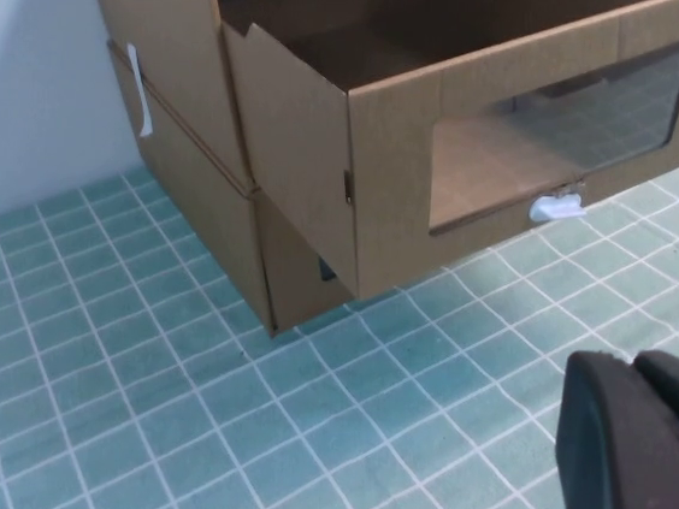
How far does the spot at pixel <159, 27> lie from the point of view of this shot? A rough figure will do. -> about 53 cm
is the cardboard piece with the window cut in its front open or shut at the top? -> it's open at the top, so you can see down into it.
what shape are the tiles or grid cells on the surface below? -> they look like squares marked out by pale lines.
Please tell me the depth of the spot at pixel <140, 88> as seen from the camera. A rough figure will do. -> about 66 cm
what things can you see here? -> cardboard boxes, a teal gridded surface, a pale wall, white bits on the cardboard, dark gripper fingers
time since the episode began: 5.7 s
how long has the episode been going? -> 5.7 s
